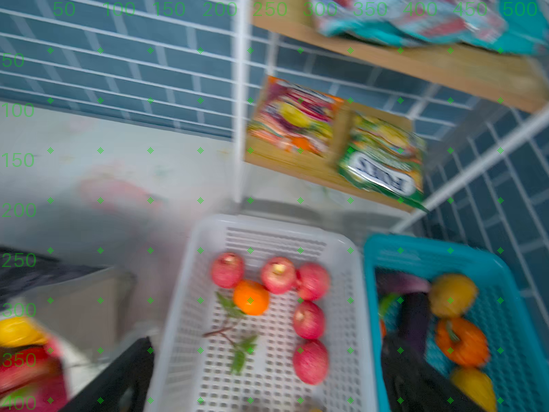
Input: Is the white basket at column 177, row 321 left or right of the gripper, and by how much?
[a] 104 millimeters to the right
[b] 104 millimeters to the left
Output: [b] 104 millimeters to the left
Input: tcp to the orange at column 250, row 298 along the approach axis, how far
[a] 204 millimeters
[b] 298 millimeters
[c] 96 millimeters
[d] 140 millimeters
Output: [a] 204 millimeters
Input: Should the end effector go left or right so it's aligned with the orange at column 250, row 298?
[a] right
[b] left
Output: [b] left
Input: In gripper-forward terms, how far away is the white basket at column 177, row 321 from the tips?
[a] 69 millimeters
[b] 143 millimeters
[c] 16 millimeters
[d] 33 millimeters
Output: [b] 143 millimeters
